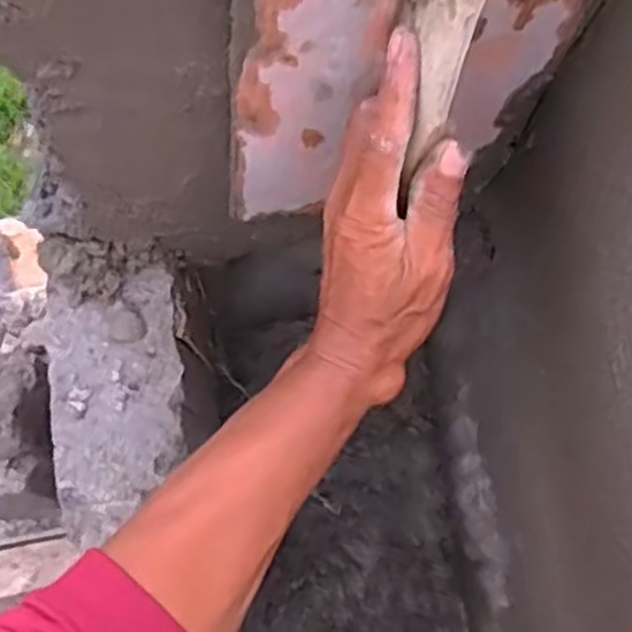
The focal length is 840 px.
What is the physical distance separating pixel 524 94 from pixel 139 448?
332 millimetres

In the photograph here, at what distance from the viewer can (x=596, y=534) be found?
46.6 cm

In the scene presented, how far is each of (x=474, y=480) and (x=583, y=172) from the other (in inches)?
13.79

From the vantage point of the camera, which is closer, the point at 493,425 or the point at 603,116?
the point at 603,116

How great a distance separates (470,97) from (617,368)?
0.519 ft

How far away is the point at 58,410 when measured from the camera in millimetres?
573

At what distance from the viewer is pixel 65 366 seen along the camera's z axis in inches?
22.89

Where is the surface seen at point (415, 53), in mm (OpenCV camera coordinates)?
(41, -109, 355)

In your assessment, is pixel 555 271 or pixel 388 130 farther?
pixel 555 271

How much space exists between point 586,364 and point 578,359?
14 millimetres

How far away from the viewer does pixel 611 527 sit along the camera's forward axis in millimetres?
446

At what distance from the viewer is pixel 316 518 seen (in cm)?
81.4

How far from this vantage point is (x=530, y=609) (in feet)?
1.982

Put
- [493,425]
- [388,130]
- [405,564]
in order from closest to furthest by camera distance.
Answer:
1. [388,130]
2. [493,425]
3. [405,564]

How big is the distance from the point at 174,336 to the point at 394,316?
232mm

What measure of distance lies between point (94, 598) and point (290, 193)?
0.275 meters

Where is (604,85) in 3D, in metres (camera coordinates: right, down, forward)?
(0.140, -0.111, 0.413)

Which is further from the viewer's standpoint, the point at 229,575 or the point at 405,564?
the point at 405,564

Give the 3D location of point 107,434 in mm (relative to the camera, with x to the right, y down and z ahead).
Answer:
(-142, 81, 570)

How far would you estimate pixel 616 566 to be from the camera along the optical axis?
440mm

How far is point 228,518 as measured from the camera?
389 millimetres

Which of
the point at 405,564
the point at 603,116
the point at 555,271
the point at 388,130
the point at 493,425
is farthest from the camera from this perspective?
the point at 405,564

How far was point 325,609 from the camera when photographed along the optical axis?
0.829 meters
